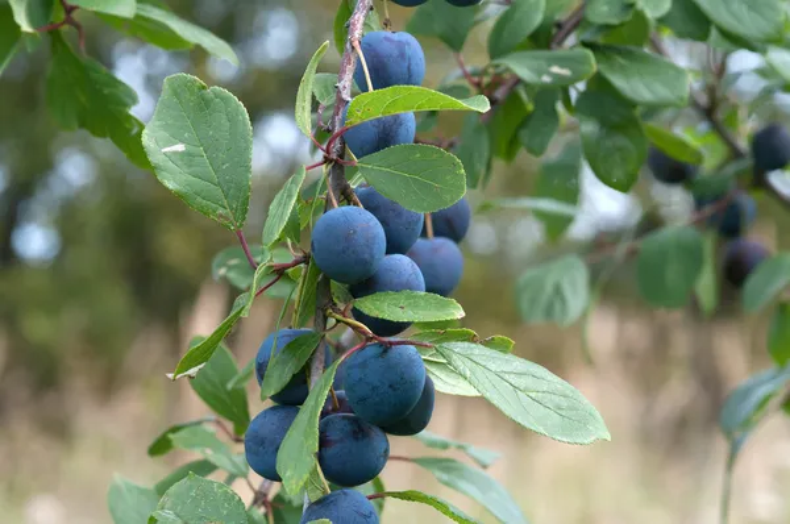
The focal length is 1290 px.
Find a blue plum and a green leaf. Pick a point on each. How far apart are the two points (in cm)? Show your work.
Blue plum: pixel (385, 382), depth: about 31.8 cm
Green leaf: pixel (527, 393), depth: about 30.2 cm
Offset in the image plane: about 3.3 cm
Depth offset = 31.8 - 30.2 = 1.6 cm
Distance = sqrt(offset in the image plane^2 + depth offset^2) = sqrt(3.3^2 + 1.6^2) = 3.7 cm
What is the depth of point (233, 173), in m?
0.328
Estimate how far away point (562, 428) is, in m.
0.295
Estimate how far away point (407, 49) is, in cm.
36.5
